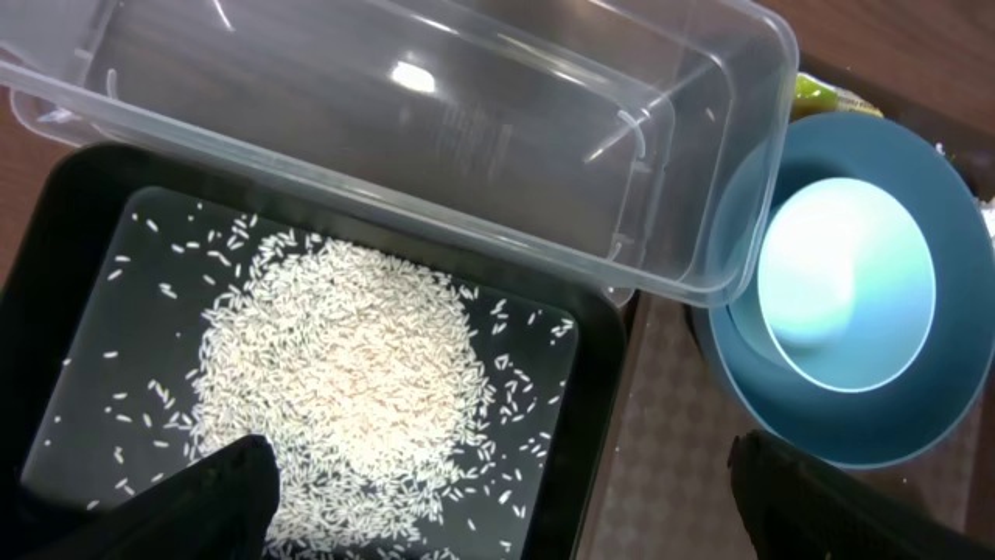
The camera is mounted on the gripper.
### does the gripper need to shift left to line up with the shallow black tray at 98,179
Yes

